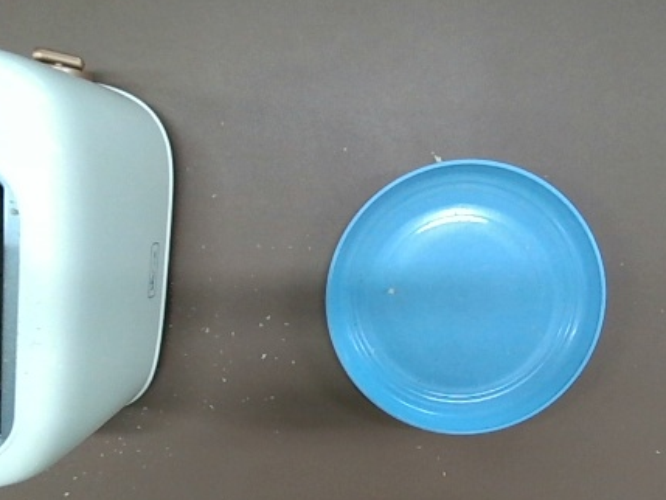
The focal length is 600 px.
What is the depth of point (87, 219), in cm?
30.0
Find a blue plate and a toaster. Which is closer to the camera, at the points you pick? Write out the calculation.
Blue plate: pixel (468, 284), depth ≈ 44.3 cm
Toaster: pixel (33, 168), depth ≈ 27.6 cm
Depths: 27.6 < 44.3
Closer to the camera: toaster
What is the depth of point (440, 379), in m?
0.456
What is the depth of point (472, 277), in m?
0.442
